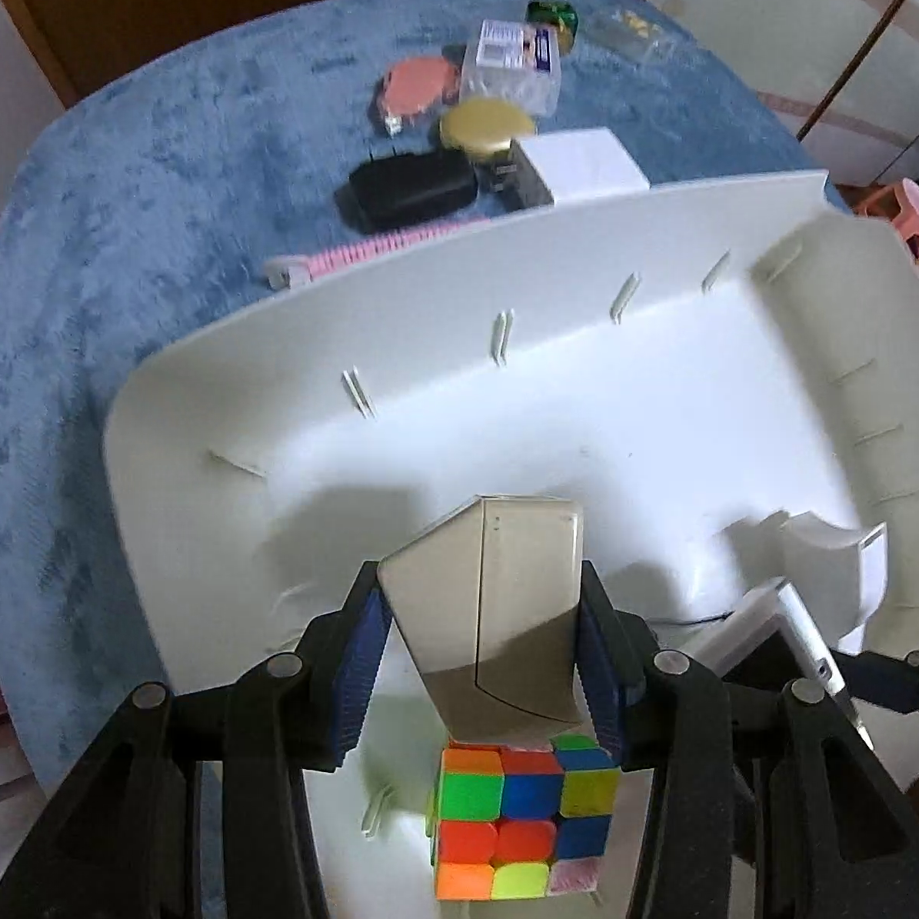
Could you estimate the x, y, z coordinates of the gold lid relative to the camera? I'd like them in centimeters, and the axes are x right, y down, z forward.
0.6, -17.8, 21.0
